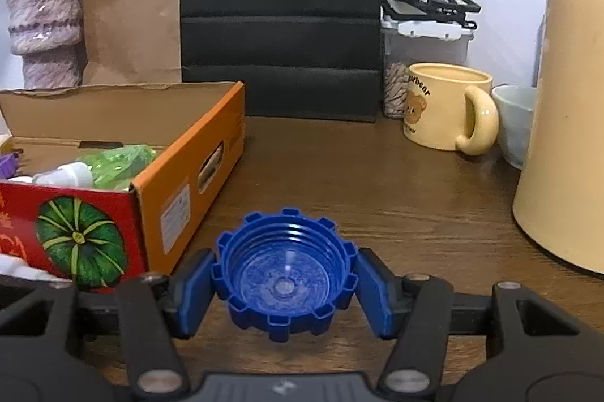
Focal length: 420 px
(1) Which of the yellow bear mug or the blue ridged cap at (x=282, y=272) would a compact lightbox less easily hold for photographing?
Solution: the yellow bear mug
(2) In pixel coordinates with the origin at the top-left and y increasing downward, which has the larger y value: the blue ridged cap at (x=282, y=272) or the yellow bear mug?
Solution: the blue ridged cap
(3) Which would need a smaller patch of clear table to be put down, the yellow bear mug or the blue ridged cap at (x=282, y=272)?
Solution: the blue ridged cap
(4) If the blue ridged cap at (x=282, y=272) were pushed straight away from the yellow bear mug, which way would it move from the camera's view, right or left?
Solution: left
(5) If the photo were mistakenly rotated 180 degrees and then flipped left-to-right, which side of centre would the yellow bear mug be on, left or right?
Solution: right
